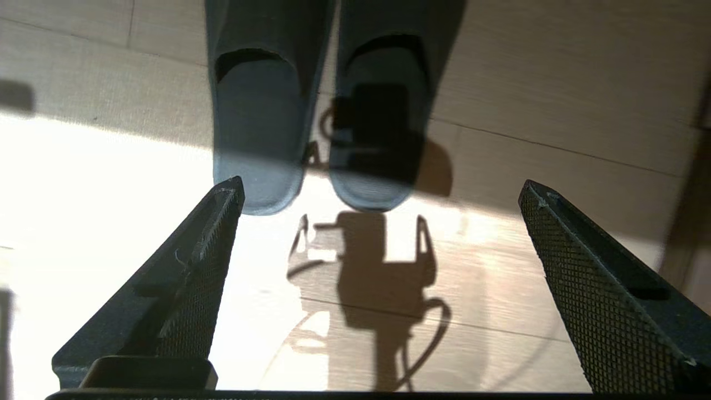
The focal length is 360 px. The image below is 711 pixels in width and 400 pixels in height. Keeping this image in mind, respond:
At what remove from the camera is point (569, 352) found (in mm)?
388

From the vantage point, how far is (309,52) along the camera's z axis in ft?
0.982
